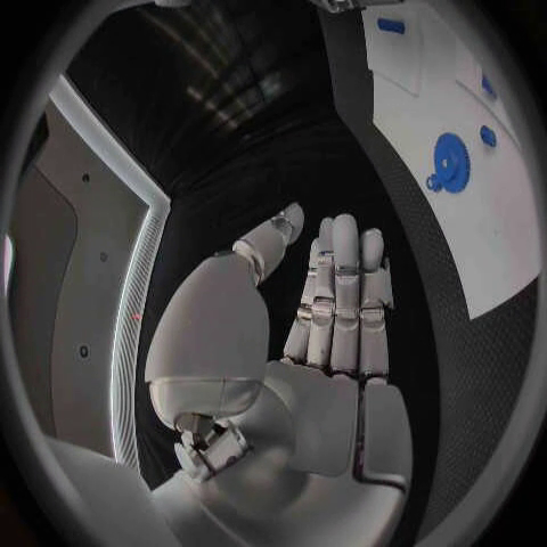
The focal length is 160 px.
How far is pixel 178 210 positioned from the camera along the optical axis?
48.80 inches

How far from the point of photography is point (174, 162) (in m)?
1.10

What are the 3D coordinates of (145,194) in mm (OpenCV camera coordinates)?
(-1233, -597, 1074)

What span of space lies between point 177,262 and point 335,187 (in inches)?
44.58

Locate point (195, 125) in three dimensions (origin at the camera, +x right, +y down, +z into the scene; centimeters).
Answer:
(-63.2, -92.9, 90.5)

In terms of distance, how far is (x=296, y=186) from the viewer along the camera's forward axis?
0.81 metres

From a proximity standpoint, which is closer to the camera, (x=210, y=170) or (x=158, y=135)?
(x=158, y=135)

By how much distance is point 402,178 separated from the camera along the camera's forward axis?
22.4 centimetres

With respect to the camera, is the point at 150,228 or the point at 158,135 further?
the point at 150,228

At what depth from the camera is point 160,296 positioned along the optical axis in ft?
3.30

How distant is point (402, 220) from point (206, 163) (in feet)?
5.00

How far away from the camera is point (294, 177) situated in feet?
2.74

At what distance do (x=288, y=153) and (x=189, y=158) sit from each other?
2.997 feet

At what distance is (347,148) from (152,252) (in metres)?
1.66

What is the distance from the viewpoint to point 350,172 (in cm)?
70.1

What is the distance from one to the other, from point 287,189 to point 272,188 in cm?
9.9

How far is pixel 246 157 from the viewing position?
3.499 feet

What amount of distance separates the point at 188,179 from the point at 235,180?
658 mm

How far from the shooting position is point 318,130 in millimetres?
882

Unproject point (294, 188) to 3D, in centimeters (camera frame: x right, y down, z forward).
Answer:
(10.6, -37.9, 81.2)

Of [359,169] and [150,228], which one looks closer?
[359,169]
